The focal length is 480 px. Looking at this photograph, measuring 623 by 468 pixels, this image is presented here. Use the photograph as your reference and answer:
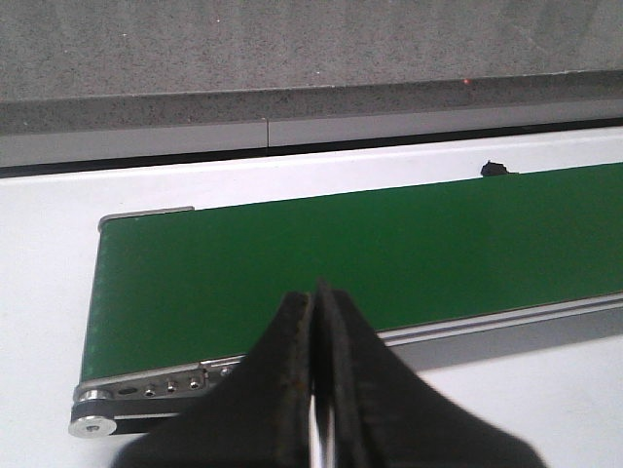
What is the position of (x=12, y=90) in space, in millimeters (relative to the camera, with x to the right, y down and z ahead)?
(-312, -127, 500)

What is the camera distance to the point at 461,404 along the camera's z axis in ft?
1.204

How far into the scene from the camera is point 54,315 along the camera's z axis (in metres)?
0.417

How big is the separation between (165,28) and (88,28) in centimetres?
9.6

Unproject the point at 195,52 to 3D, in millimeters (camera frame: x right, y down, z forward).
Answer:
(-142, -194, 583)

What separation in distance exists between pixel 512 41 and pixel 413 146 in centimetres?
19.8

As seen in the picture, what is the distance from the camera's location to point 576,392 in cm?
38.5

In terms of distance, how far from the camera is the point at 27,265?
1.492 ft

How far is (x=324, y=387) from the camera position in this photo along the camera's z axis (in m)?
0.103

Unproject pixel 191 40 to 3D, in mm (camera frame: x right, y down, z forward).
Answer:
(-152, -216, 604)

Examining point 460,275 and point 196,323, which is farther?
point 460,275

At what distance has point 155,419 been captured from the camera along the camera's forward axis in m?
0.314

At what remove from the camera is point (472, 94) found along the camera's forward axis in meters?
0.601

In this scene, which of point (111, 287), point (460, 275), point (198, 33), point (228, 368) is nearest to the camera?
point (228, 368)

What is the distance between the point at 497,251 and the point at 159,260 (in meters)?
0.278

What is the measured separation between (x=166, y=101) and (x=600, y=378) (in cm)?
48.4

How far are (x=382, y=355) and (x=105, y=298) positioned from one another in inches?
12.45

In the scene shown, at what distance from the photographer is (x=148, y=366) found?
1.032ft

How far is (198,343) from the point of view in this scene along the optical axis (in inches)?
12.92

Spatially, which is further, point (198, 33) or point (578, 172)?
point (198, 33)

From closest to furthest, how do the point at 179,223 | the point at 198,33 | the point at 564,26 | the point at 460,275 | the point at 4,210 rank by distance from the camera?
the point at 460,275 → the point at 179,223 → the point at 4,210 → the point at 198,33 → the point at 564,26

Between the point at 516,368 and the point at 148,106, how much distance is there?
0.438 metres

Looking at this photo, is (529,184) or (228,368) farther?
(529,184)
